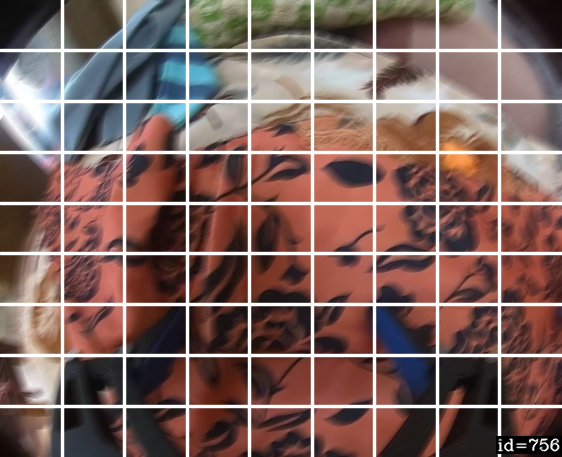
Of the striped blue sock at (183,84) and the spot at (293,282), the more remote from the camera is the striped blue sock at (183,84).
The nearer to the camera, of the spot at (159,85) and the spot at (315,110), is the spot at (315,110).
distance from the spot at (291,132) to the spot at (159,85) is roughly 8.7 inches
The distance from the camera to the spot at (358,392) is 3.2 inches.
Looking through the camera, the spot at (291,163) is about 4.3 inches away.
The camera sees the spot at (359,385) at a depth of 3.2 inches.
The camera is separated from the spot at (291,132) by 4.7 inches.
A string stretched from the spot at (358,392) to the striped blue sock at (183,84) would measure 13.1 inches.
